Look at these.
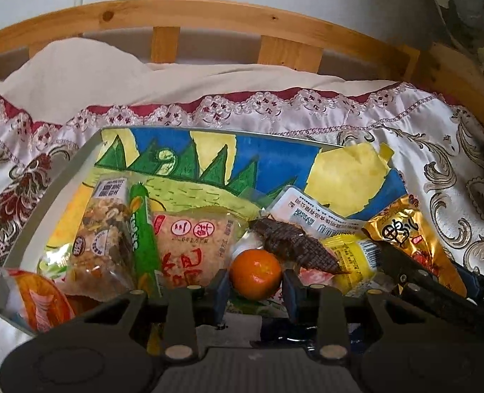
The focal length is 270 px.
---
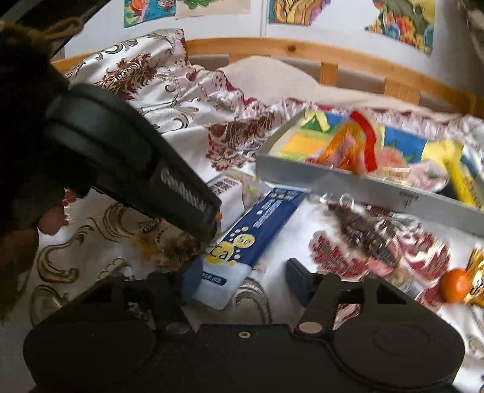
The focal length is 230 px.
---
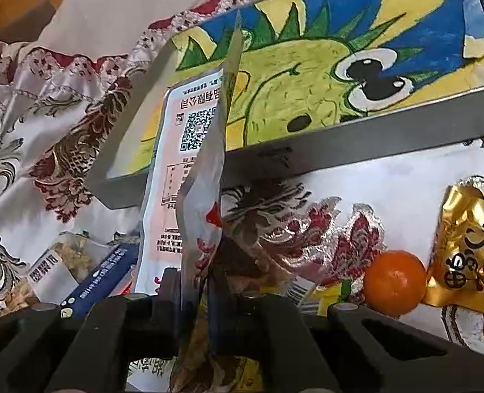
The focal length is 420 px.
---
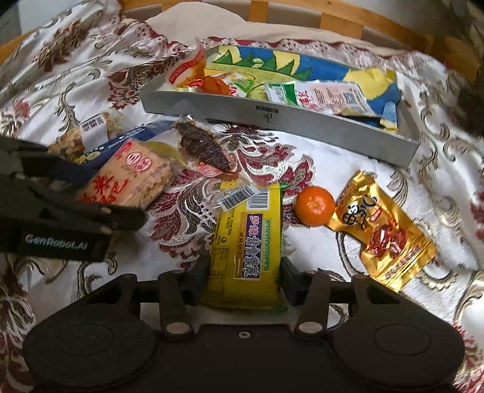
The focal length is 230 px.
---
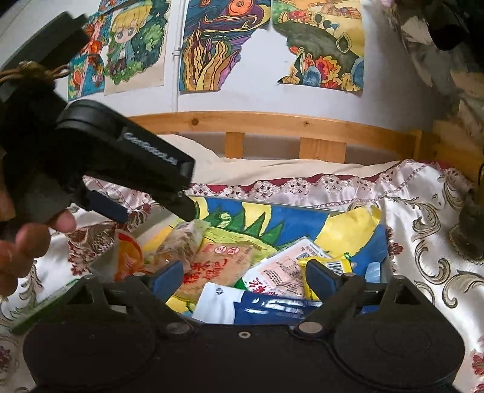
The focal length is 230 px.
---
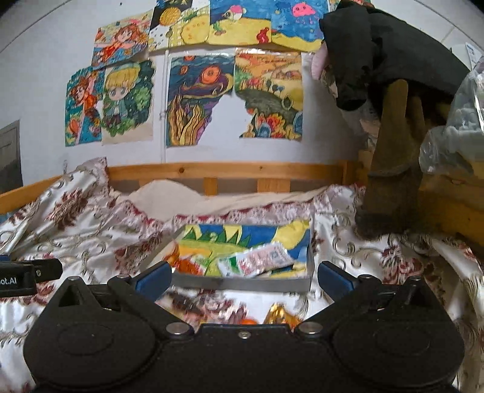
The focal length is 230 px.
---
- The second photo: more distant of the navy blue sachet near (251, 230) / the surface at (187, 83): surface at (187, 83)
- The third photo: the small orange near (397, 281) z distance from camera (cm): 19.1
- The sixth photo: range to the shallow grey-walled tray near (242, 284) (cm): 37.1
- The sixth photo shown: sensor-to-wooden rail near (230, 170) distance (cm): 75.9
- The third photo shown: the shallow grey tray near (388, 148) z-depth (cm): 23.4
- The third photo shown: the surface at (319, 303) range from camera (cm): 21.4
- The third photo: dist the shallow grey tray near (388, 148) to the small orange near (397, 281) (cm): 8.0
